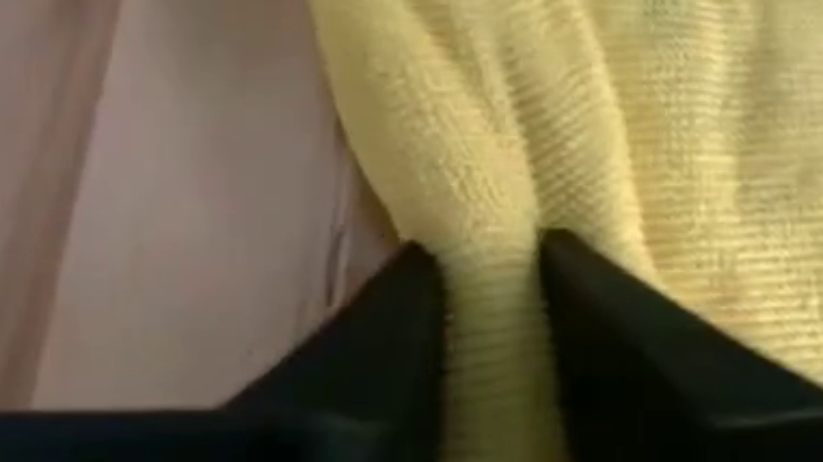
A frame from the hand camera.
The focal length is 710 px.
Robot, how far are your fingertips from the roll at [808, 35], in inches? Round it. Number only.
3
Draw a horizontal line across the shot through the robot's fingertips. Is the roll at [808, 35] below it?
no
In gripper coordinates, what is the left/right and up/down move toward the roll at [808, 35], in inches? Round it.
2 right / 1 up
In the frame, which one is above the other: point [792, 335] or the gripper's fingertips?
the gripper's fingertips
